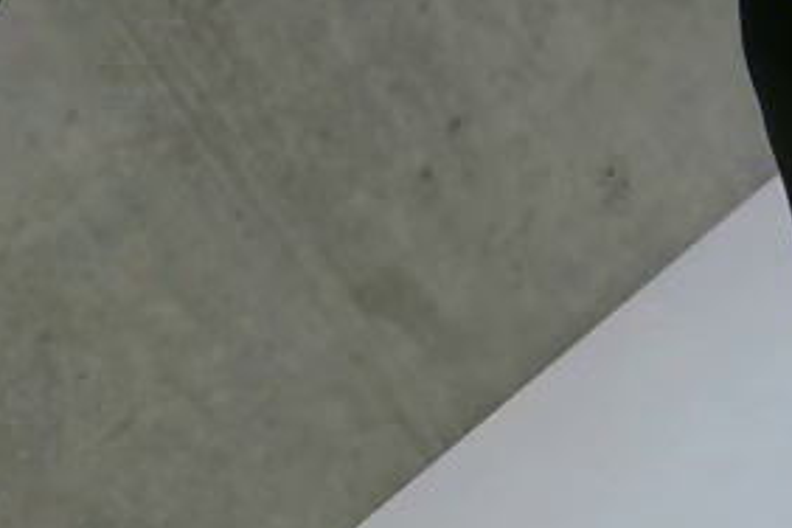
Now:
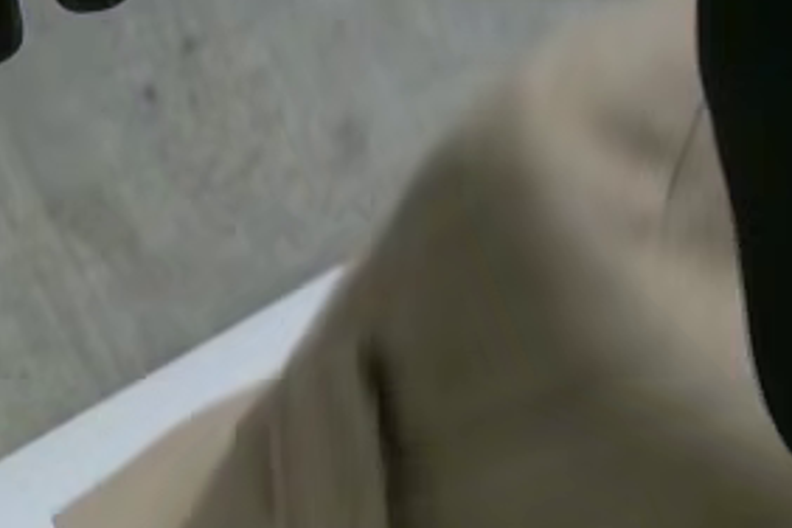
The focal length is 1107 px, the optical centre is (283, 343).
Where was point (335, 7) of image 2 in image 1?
[581, 63]
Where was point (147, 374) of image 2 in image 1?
[464, 435]
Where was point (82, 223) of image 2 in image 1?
[386, 305]
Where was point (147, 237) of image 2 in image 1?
[444, 307]
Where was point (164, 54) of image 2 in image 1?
[433, 137]
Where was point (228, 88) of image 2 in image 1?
[495, 156]
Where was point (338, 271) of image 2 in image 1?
[623, 306]
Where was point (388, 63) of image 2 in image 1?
[638, 103]
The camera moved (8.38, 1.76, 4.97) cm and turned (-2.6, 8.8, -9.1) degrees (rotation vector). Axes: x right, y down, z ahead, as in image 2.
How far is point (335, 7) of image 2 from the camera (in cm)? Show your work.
In image 1: (581, 63)
Lens distortion: small
Without the rotation = (581, 63) rotated by (2.6, -8.8, 9.1) degrees = (451, 55)
Parallax in x = 451 - 335 = 116 px
Pixels from centre = 451 - 283 = 168 px
Depth = (focal length * move right - pixels from centre * move ahead) / parallax = (1107 * 8.38 - 168 * 4.97) / 116 = (9276.66 - 834.96) / 116 = 8441.7 / 116 = 72.8 cm
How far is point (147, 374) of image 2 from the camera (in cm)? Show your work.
In image 1: (464, 435)
Lens distortion: small
Without the rotation = (464, 435) rotated by (2.6, -8.8, 9.1) degrees = (280, 398)
Parallax in x = 280 - 147 = 133 px
Pixels from centre = 280 - 283 = -3 px
Depth = (focal length * move right - pixels from centre * move ahead) / parallax = (1107 * 8.38 - (-3) * 4.97) / 133 = (9276.66 - (-14.91)) / 133 = 9291.57 / 133 = 69.9 cm
